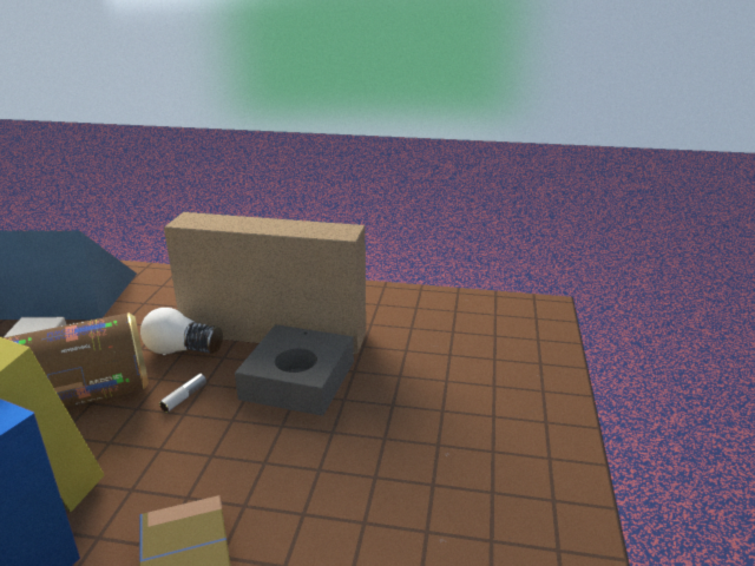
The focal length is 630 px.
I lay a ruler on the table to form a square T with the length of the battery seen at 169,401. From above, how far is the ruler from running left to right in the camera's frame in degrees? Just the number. 30
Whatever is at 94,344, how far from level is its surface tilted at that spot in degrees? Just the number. 38
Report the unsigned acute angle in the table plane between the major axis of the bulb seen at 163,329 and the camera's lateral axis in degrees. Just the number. 17
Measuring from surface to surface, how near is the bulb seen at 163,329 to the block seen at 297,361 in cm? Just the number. 4.4
